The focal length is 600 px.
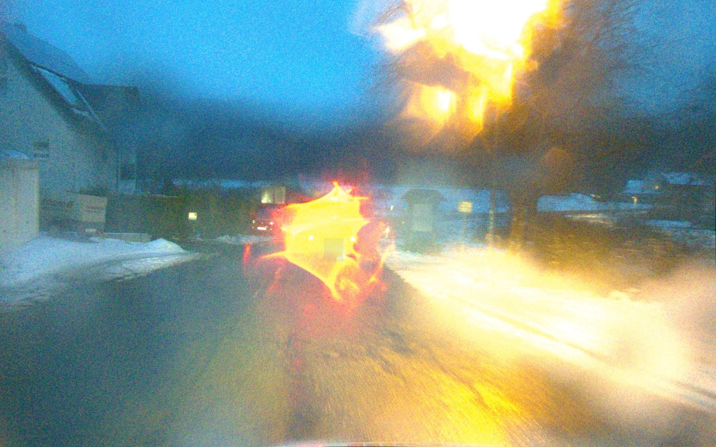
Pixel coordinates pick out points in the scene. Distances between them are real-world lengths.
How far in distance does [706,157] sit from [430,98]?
685 centimetres

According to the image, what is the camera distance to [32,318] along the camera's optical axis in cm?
953

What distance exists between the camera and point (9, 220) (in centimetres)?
1551

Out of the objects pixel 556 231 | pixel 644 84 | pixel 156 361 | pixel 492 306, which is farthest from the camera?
pixel 644 84

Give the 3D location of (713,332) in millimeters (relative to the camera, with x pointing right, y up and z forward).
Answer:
(4338, -1336, 7465)

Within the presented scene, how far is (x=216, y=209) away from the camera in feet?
97.7

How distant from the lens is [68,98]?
1225 inches

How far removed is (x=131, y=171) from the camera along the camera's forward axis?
38417mm

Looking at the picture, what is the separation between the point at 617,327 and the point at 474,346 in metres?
2.17

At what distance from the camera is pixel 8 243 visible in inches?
604

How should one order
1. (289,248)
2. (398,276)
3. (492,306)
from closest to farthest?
(492,306) → (398,276) → (289,248)

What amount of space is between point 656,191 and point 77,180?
90.3 ft

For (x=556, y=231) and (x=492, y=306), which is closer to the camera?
(x=492, y=306)

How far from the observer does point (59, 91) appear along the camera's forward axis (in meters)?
31.4

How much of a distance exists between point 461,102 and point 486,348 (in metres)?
12.2

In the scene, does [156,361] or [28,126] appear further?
[28,126]

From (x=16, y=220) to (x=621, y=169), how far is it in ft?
59.3

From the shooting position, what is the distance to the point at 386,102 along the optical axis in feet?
69.6

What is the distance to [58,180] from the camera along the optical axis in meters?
31.3

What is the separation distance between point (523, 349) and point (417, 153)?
1376 centimetres

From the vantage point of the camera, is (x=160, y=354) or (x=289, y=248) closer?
(x=160, y=354)

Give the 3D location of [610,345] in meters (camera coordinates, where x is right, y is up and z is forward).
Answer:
(2.92, -1.42, 7.13)

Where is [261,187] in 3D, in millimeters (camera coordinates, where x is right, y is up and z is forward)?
(-7967, 2425, 46944)
